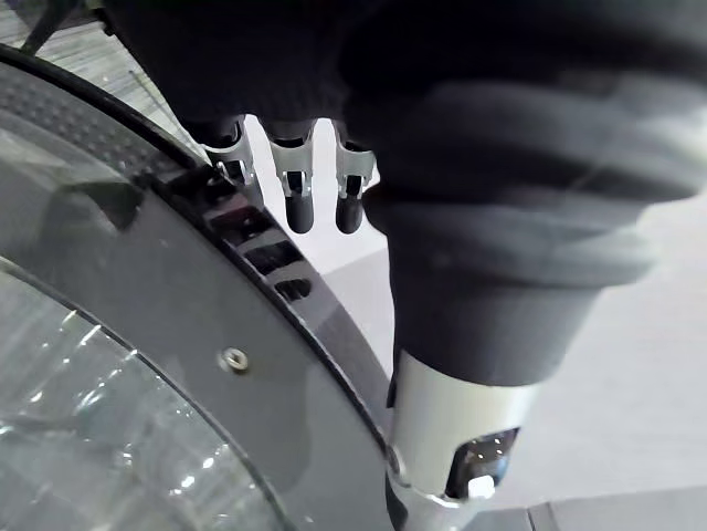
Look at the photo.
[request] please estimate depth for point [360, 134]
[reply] 60 mm
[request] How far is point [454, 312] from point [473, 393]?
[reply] 19 mm
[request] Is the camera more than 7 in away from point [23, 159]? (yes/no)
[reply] No
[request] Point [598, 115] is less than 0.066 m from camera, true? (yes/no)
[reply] Yes
